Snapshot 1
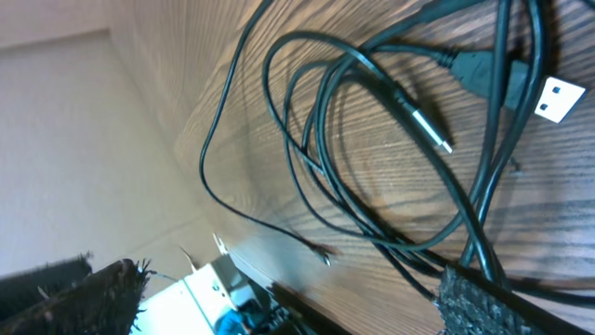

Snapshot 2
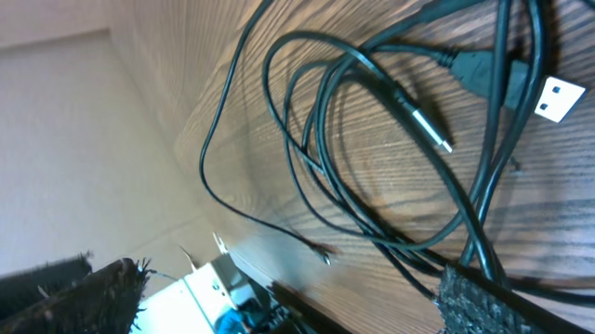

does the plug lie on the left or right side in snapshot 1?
right
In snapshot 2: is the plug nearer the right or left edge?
right
